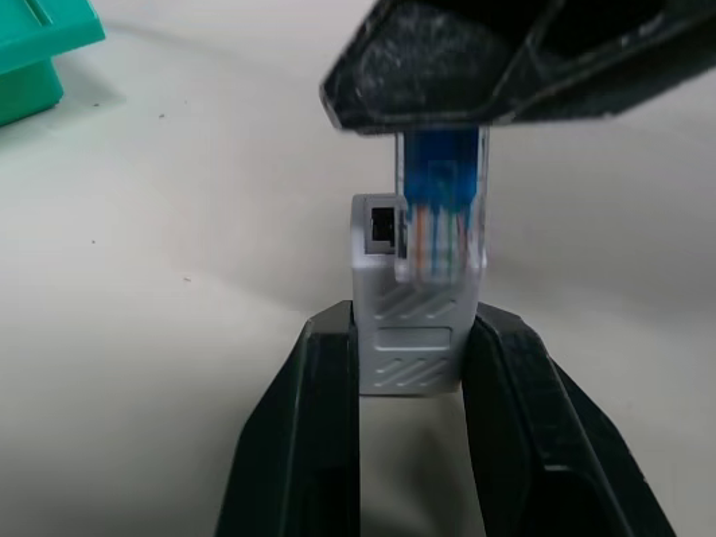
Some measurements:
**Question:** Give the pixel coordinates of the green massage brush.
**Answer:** No green massage brush in view, so I can't say.

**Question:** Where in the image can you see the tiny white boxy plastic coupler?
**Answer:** 405,318

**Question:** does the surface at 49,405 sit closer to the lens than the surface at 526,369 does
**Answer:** no

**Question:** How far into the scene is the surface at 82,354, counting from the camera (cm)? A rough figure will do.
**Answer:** 11 centimeters

